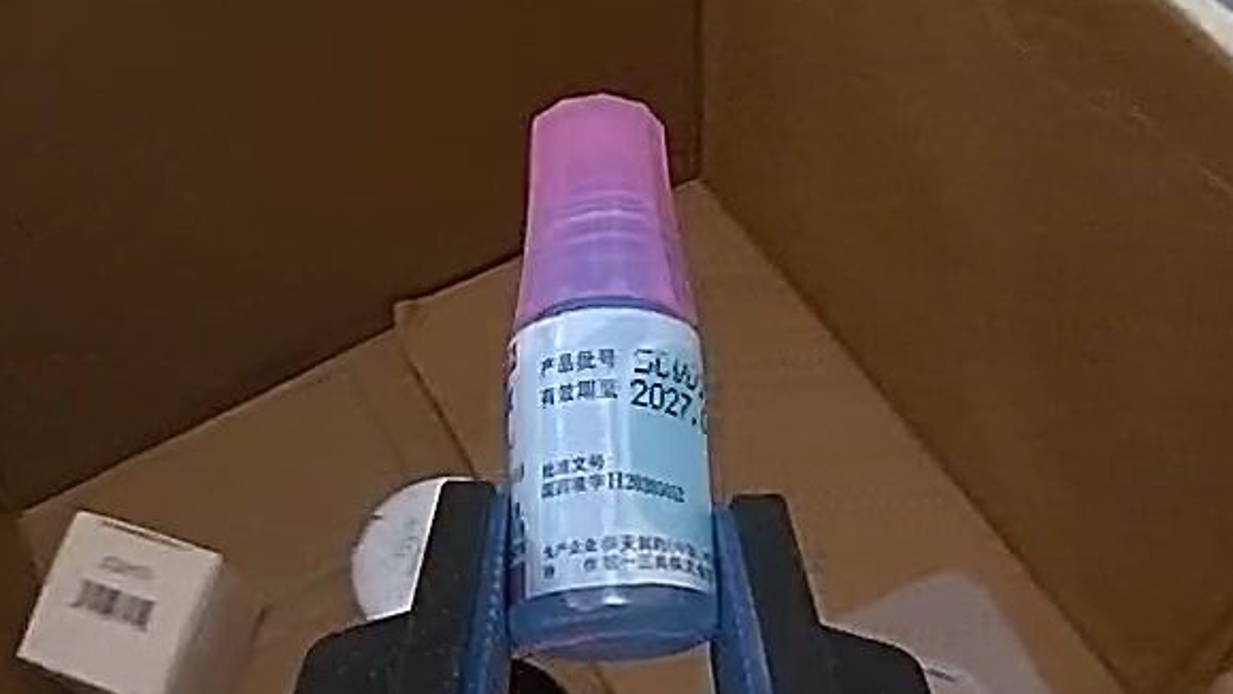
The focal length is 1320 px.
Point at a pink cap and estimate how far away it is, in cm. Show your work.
Pixel: (605, 239)
Edges: (528, 210), (673, 206)
Apparent size = sqrt((673 - 528)^2 + (210 - 206)^2) = 145 px
Physical size ≈ 1.5 cm
Depth = focal length * physical size / apparent size = 1320 * 1.5 / 145 = 13.7 cm
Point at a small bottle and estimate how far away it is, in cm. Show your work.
Pixel: (605, 373)
Edges: (507, 379), (701, 376)
Apparent size = sqrt((701 - 507)^2 + (379 - 376)^2) = 194 px
Physical size ≈ 1.8 cm
Depth = focal length * physical size / apparent size = 1320 * 1.8 / 194 = 12.2 cm
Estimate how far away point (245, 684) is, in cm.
37.5
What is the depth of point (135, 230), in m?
0.366
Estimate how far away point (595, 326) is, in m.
0.123
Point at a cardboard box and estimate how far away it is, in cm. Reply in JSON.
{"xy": [1055, 324], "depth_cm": 31.8}
